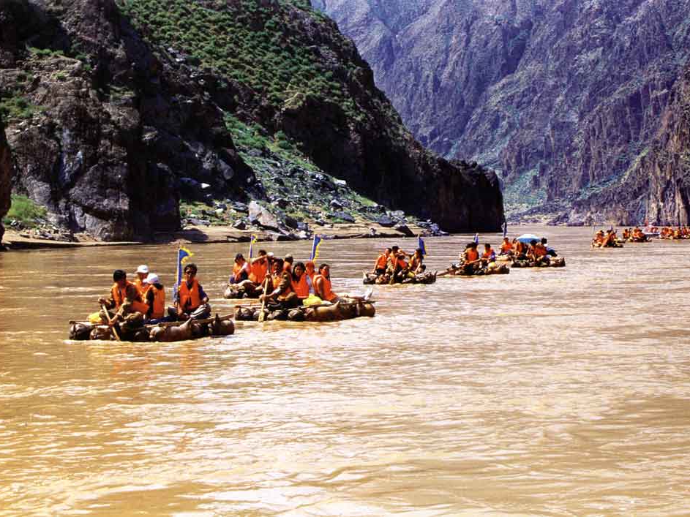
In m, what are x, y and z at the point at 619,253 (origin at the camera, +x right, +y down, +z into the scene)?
(17.00, -0.32, 63.01)

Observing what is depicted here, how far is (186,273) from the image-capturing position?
67.9 ft

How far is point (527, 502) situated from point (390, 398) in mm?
4714

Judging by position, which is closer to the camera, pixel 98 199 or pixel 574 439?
pixel 574 439

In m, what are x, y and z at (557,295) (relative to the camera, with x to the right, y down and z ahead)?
(6.19, 1.09, 29.69)

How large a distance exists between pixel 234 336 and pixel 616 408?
9.59 metres

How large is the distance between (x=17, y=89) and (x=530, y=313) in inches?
2216

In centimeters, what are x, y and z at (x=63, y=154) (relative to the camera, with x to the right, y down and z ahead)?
(-1911, -705, 6939)

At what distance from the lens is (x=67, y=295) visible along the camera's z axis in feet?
95.0

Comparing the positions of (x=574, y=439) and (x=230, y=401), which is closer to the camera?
(x=574, y=439)

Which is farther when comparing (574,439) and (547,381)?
(547,381)

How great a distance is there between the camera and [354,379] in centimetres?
1497

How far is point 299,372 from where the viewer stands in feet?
51.3

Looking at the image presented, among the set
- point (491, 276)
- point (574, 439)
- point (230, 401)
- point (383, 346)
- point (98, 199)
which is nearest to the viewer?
point (574, 439)

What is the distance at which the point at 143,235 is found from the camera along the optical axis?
7234 centimetres

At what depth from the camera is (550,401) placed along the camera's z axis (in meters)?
12.9

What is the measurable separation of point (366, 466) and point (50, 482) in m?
3.00

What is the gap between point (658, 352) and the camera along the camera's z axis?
1721 cm

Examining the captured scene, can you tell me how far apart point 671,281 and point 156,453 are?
28875 mm

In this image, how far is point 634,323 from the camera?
861 inches

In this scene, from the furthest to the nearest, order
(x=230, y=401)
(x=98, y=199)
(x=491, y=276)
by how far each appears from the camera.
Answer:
(x=98, y=199)
(x=491, y=276)
(x=230, y=401)

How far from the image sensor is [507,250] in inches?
1915

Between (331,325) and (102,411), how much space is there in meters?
9.90
